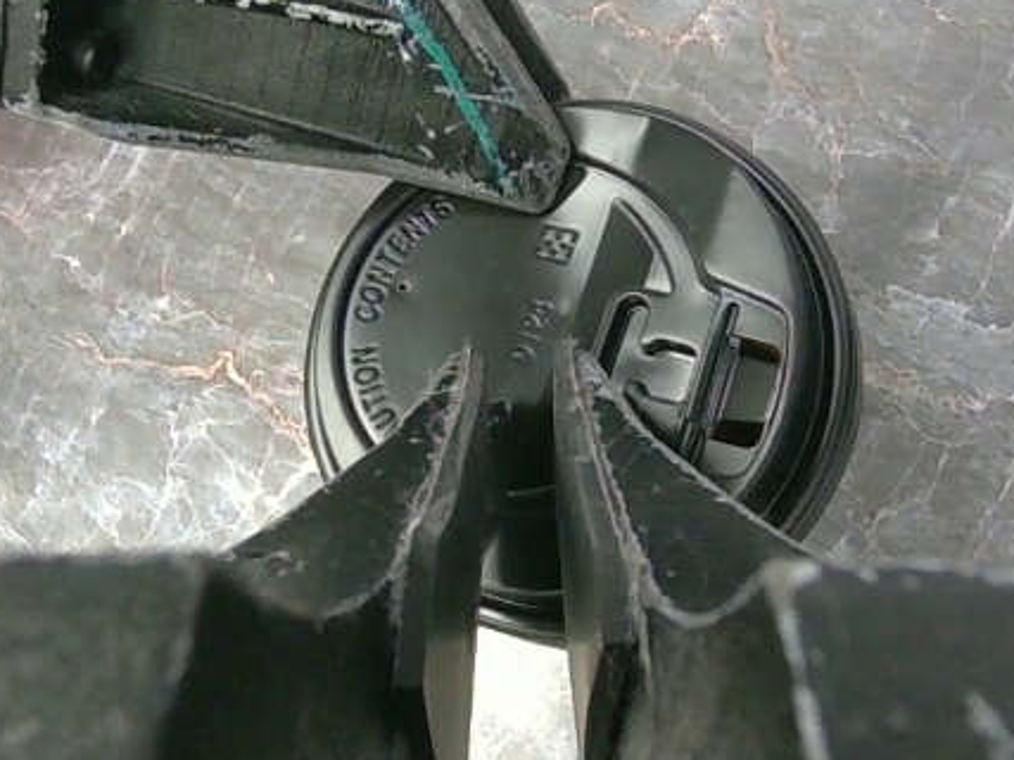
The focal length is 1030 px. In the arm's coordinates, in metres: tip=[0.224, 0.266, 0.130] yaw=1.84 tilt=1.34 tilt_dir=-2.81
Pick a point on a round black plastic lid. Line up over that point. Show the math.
Round black plastic lid: pixel (673, 267)
Spot straight below the gripper: (534, 387)
Offset right in the image ~ 0.022 m
Offset up in the image ~ 0.019 m
Image right, in the arm's axes = (cos(yaw), sin(yaw)) = (cos(1.84), sin(1.84)) = (-0.266, 0.964)
Image up, in the arm's axes = (-sin(yaw), cos(yaw)) = (-0.964, -0.266)
Move = offset right * image right + offset up * image up = 0.022 * (-0.266, 0.964) + 0.019 * (-0.964, -0.266) = (-0.024, 0.016) m
New position = tip + move = (0.224, 0.266) + (-0.024, 0.016) = (0.200, 0.282) m
Length of the move = sqrt((-0.024)**2 + 0.016**2) = 0.029 m
Lined up before moving (within 0.02 m)? 0.029 >= 0.02, so no
